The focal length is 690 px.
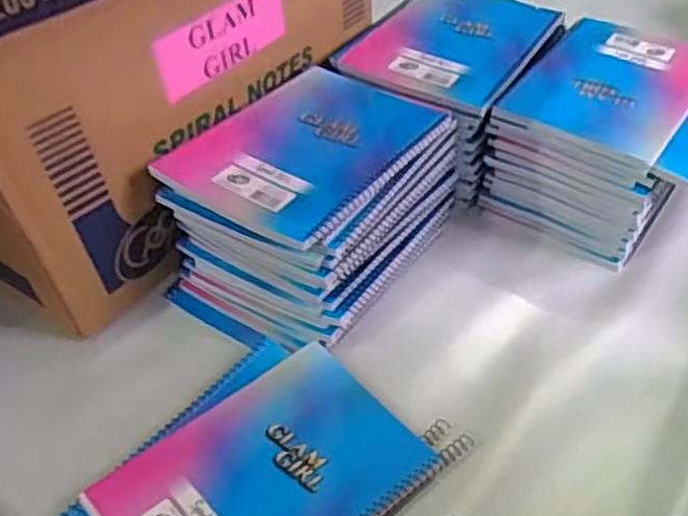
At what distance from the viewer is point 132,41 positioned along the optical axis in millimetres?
549

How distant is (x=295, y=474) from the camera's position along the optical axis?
0.480 m

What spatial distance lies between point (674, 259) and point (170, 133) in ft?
1.494

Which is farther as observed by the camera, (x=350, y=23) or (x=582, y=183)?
(x=350, y=23)

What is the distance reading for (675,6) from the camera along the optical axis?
3.206 feet

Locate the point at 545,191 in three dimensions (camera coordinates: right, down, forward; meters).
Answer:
(0.193, -0.062, 0.650)

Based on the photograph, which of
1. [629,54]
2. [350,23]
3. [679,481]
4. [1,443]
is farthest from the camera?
[350,23]

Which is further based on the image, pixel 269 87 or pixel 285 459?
pixel 269 87

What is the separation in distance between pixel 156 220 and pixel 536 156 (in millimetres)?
333

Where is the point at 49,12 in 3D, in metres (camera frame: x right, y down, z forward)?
(-0.177, -0.147, 0.496)

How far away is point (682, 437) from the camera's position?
491 millimetres

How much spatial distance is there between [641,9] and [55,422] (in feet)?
2.951

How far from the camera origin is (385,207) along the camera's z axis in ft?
1.845

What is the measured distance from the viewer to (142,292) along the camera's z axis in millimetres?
638

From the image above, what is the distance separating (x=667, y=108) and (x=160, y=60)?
0.419 metres

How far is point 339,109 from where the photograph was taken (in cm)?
62.7

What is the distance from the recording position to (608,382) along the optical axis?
536 millimetres

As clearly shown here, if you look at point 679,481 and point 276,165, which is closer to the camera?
point 679,481

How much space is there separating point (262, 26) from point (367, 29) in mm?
141

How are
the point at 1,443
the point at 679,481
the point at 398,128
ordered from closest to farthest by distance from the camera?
1. the point at 679,481
2. the point at 1,443
3. the point at 398,128

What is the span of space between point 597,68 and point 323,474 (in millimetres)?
452

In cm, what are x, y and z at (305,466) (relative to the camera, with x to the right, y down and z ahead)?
(-2.6, 14.8, 48.3)

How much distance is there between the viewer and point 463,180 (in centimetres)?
67.4
